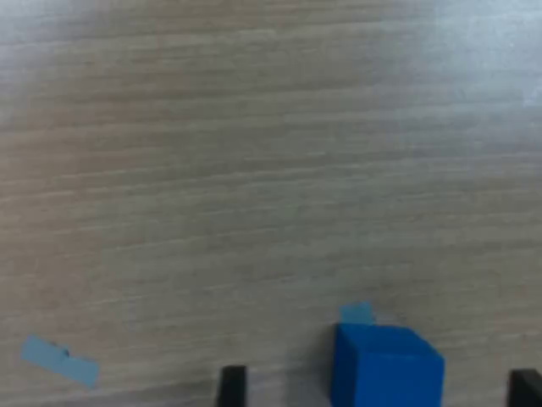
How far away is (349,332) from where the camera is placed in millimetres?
159

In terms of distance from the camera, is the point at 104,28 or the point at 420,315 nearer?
the point at 104,28

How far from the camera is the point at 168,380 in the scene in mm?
162

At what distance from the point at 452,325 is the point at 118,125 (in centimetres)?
12.4

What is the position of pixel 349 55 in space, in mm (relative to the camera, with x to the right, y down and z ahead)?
(24, -46, 159)

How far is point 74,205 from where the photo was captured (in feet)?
0.503

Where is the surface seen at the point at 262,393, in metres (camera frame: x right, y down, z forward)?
(-0.003, 0.060, 0.167)

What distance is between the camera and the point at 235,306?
0.163 m

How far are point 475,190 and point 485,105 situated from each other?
0.089ft

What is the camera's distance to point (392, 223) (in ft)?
0.545

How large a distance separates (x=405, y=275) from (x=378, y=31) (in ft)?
0.253

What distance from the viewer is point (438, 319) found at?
0.563 feet

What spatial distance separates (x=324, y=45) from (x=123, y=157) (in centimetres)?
6.9

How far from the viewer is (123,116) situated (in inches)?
5.99

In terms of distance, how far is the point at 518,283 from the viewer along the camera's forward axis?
174mm

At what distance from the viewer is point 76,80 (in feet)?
0.491

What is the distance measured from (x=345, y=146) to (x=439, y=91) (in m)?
0.035

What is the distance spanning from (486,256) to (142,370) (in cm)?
11.6

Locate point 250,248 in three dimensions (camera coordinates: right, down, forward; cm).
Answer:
(-0.6, 1.3, 16.1)
